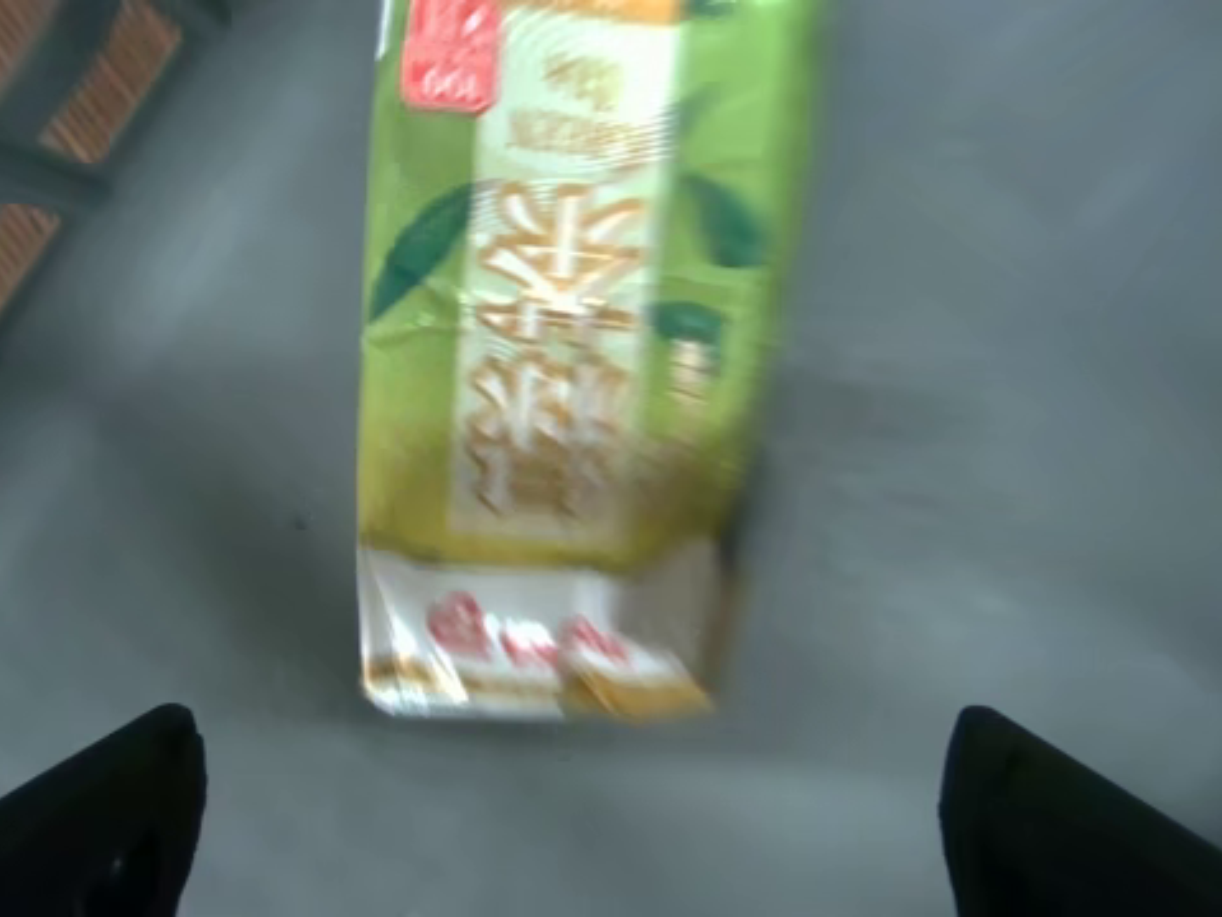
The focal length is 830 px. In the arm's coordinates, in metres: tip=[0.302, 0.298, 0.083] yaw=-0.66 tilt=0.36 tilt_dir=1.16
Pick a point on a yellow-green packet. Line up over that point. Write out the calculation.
Yellow-green packet: pixel (589, 179)
Where the gripper would land: (569, 677)
Offset right in the image ≈ 0.002 m
Offset up in the image ≈ 0.069 m
Image right, in the arm's axes = (cos(yaw), sin(yaw)) = (cos(-0.66), sin(-0.66)) = (0.790, -0.613)
Image up, in the arm's axes = (-sin(yaw), cos(yaw)) = (0.613, 0.790)
Move = offset right × image right + offset up × image up = 0.002 × (0.790, -0.613) + 0.069 × (0.613, 0.790) = (0.044, 0.053) m
Target = tip + move = (0.302, 0.298) + (0.044, 0.053) = (0.346, 0.351) m
Distance to move = √(0.044² + 0.053²) = 0.069 m
Lined up to begin with (within 0.02 m)? 0.069 ≥ 0.02, so no
